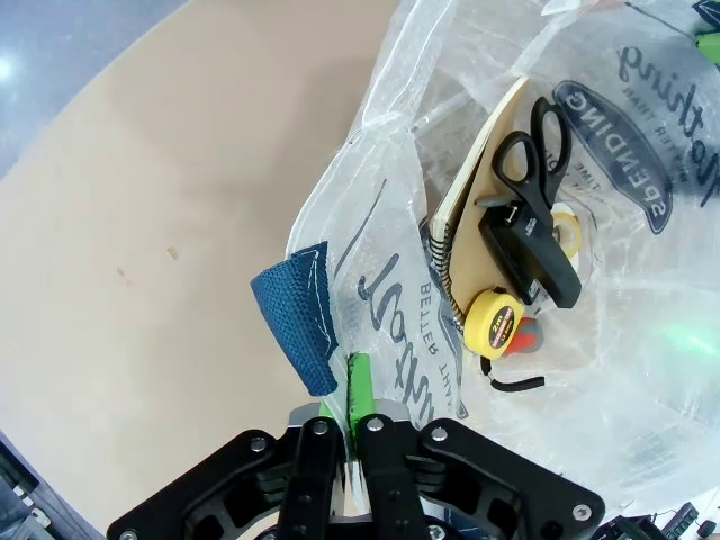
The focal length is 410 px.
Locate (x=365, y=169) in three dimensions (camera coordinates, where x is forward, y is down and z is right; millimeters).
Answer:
(131, -40, -1)

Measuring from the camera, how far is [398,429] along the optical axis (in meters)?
0.107

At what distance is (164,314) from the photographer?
35.0 cm

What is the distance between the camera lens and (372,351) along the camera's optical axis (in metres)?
0.145

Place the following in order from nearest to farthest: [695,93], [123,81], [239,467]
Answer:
[239,467]
[695,93]
[123,81]

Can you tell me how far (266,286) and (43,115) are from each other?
0.378m

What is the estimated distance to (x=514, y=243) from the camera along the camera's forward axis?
191mm

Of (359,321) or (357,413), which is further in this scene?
(359,321)

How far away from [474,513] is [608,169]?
17.6 cm

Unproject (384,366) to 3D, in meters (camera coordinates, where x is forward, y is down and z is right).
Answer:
(0.151, 0.029, 0.006)

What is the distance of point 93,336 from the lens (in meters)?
0.342

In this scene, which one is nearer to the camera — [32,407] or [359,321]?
[359,321]

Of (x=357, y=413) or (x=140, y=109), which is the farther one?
(x=140, y=109)

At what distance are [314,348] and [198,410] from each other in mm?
311

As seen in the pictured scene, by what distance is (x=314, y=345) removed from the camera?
0.124 metres

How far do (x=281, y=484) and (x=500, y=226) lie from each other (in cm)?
14.8

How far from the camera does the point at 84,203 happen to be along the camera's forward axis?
314 millimetres

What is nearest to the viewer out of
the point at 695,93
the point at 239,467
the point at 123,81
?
the point at 239,467

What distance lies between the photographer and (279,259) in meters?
0.355

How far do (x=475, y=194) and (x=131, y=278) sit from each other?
1.044 feet

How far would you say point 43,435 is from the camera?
1.153ft

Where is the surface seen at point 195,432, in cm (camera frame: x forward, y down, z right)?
(37.8, 14.9, -17.9)

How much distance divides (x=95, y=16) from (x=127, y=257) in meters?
0.254
